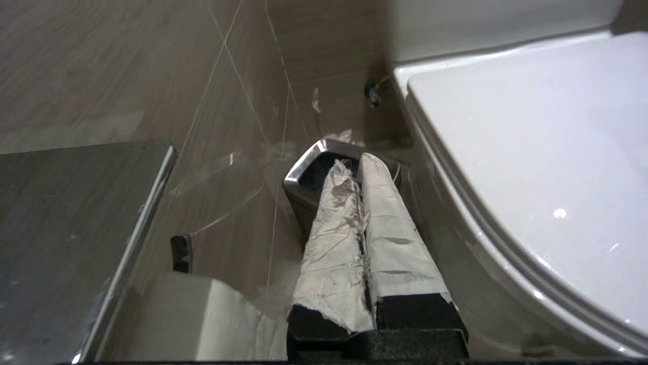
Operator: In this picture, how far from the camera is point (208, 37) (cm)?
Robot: Approximately 46.3 centimetres.
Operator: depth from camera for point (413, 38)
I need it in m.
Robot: Estimated at 0.626 metres.
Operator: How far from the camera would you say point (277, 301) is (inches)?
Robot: It's roughly 23.7 inches from the lens.
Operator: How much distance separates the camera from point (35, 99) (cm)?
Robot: The camera is 20.0 centimetres from point (35, 99).
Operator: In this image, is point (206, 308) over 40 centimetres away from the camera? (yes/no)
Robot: No
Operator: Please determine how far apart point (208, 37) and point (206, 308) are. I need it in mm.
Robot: 396 millimetres
